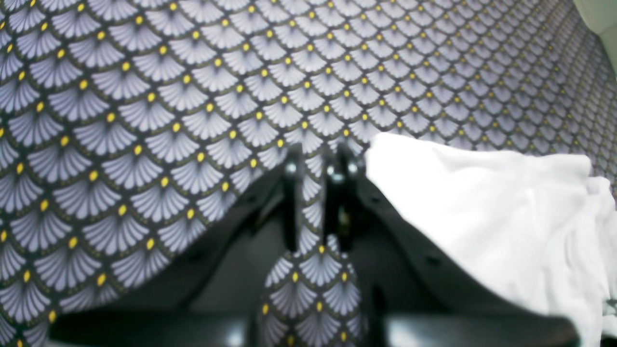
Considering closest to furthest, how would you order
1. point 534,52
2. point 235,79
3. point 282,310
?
1. point 282,310
2. point 235,79
3. point 534,52

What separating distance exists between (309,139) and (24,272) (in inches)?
7.46

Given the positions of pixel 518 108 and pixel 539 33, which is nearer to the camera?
pixel 518 108

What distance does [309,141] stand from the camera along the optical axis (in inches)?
8.35

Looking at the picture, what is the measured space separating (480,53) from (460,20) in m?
0.050

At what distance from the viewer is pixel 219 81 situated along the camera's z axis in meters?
0.202

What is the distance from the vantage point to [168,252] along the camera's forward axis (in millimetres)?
162

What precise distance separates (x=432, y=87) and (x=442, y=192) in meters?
0.118

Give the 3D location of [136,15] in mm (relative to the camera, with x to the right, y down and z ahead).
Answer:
(-133, -121, 194)

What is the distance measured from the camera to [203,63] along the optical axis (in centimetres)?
20.2

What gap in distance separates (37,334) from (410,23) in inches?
15.40

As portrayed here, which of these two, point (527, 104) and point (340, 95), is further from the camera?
point (527, 104)

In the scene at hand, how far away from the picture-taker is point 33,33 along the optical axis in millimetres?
168

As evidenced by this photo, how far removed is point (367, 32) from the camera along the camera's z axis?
0.872ft

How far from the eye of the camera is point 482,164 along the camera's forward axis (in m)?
0.251

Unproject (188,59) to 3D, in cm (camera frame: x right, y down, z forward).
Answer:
(-9.5, -8.9, 19.9)

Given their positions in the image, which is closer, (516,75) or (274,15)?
(274,15)

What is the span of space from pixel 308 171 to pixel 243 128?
0.060m

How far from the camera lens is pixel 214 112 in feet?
0.638

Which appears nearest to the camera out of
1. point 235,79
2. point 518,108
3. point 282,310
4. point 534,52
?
point 282,310

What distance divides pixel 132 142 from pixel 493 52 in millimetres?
403

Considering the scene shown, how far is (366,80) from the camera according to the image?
0.249m

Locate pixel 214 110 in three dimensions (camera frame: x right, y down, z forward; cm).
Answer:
(-7.4, -4.9, 19.5)
